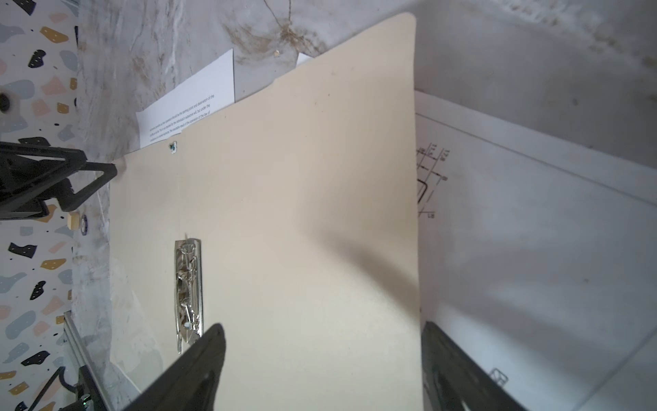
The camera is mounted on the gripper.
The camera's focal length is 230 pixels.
Input: Is the metal clip seen at column 188, row 298 in the direction the gripper goes when it moves left in the camera image?
Output: yes
Input: On a round trip from its current spot to the metal clip seen at column 188, row 298 and back, does the gripper's outbound leg head left in the camera view?
Output: yes
